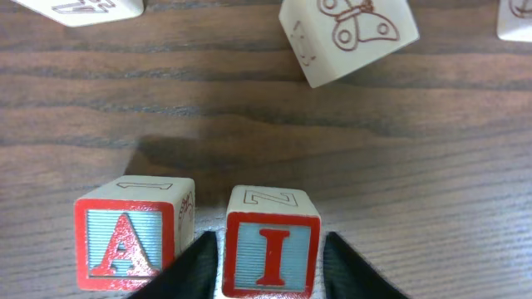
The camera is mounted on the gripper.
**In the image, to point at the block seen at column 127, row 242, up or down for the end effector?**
up

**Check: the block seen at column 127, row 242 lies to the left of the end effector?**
yes

